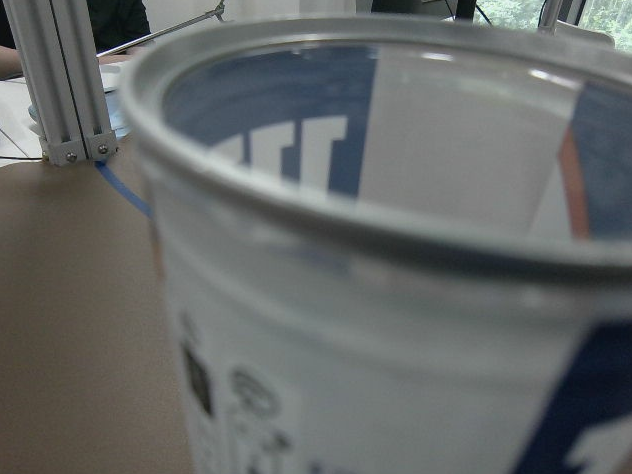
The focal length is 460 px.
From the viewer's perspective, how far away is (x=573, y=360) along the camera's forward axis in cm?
8.3

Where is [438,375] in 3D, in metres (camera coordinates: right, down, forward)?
(0.021, 0.024, 0.079)

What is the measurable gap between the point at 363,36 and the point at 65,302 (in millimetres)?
263

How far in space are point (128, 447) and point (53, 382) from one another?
0.221ft

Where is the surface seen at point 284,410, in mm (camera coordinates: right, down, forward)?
(-7, 36, 96)

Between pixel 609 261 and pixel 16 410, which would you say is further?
pixel 16 410

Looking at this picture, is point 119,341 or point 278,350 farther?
point 119,341

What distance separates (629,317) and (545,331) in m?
0.015

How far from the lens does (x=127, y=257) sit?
1.196ft

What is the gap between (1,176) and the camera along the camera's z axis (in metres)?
0.450

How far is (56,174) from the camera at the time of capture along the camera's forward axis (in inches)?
18.07

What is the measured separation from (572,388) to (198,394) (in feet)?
0.272

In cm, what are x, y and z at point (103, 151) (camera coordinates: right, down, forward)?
(-22.4, -9.0, 49.1)

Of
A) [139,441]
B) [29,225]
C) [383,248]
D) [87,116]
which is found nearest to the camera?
[383,248]

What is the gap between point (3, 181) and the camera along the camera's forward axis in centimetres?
44.5

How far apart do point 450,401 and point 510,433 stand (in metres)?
0.016

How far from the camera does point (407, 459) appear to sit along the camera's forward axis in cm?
8.9

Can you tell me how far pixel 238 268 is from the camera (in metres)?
0.121

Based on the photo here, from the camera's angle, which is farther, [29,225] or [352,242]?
[29,225]

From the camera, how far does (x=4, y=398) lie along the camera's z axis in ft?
0.842

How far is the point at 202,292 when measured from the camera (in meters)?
0.094

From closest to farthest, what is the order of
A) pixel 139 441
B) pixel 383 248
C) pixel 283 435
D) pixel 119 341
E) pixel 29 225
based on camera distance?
pixel 383 248 → pixel 283 435 → pixel 139 441 → pixel 119 341 → pixel 29 225

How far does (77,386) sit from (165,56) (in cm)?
19.3
